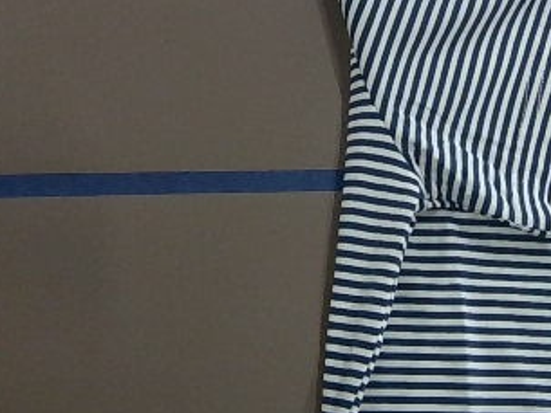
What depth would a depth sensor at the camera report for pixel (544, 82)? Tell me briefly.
Measured from the camera, pixel (544, 82) is 39.3 cm away.
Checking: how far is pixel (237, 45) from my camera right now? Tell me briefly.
Pixel (237, 45) appears at a camera distance of 39.1 cm.
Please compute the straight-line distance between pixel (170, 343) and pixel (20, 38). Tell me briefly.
The distance from pixel (170, 343) to pixel (20, 38) is 14.8 cm.
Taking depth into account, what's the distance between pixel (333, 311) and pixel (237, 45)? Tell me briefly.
Pixel (333, 311) and pixel (237, 45) are 12.9 cm apart.
